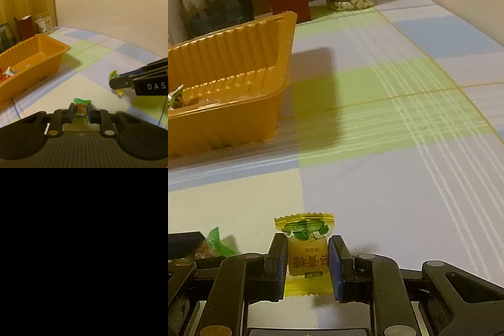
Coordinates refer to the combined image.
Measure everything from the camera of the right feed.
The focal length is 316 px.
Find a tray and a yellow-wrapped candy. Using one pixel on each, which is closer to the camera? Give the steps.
Tray: at (233, 128), depth ≈ 27.8 cm
Yellow-wrapped candy: at (307, 252), depth ≈ 13.8 cm
Compare the depths: 13.8 < 27.8
Closer to the camera: yellow-wrapped candy
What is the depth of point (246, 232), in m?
0.226
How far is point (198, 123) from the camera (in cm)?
26.7
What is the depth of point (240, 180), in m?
0.267
